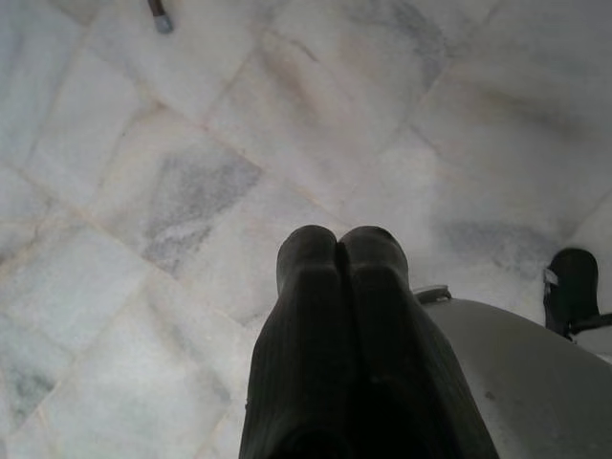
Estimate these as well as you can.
the marble floor at column 191, row 144 depth from viewpoint: 648mm
sensor-to-point column 597, row 176 distance: 573mm
point column 521, row 307 camera depth: 593mm
point column 386, row 223 depth estimate: 610mm
dist point column 597, row 176 to the marble floor at column 191, row 144: 636mm
point column 482, row 205 camera range: 594mm
point column 264, row 143 camera depth: 632mm
depth at point column 300, row 32: 617mm
